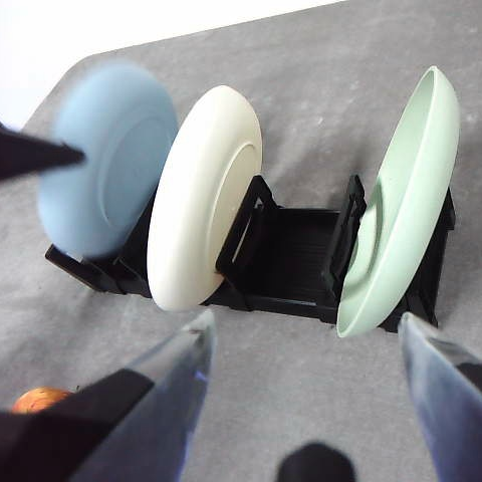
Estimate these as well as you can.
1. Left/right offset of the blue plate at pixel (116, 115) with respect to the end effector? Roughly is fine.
Left by 0.16 m.
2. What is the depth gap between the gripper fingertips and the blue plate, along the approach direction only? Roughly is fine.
~0.27 m.
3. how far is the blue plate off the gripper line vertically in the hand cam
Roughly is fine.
Up by 0.03 m.
